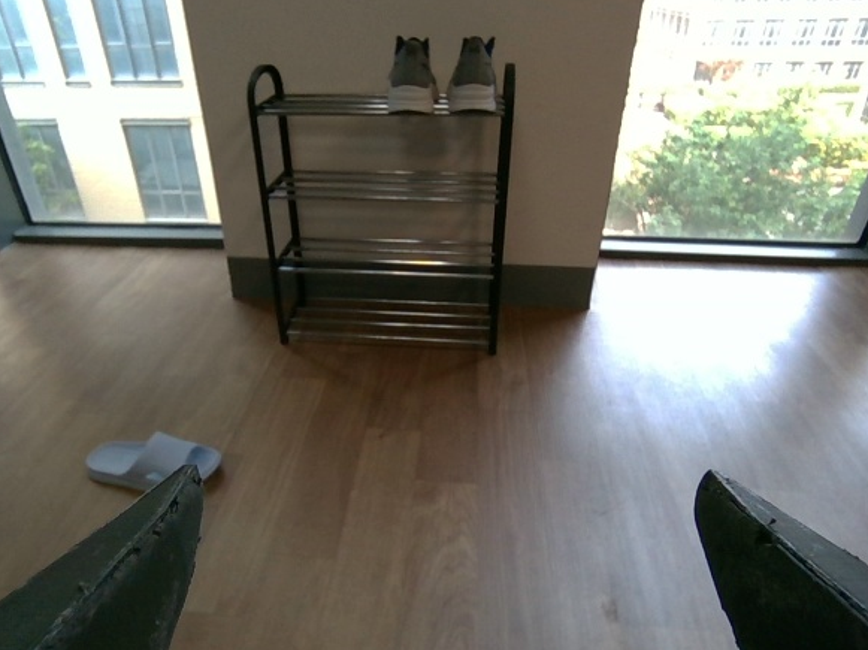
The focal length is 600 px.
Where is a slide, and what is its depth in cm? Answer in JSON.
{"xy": [150, 459], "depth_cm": 94.3}
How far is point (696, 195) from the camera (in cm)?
162.0
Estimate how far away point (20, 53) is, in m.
1.602
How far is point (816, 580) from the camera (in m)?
0.073
